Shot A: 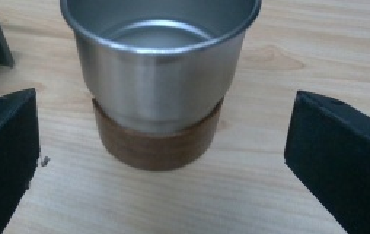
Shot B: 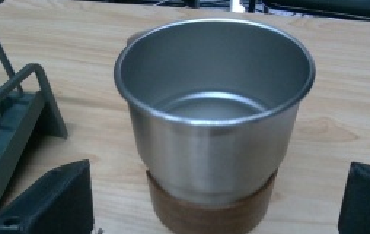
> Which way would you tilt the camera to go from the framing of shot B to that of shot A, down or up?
down
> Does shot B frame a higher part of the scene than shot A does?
yes
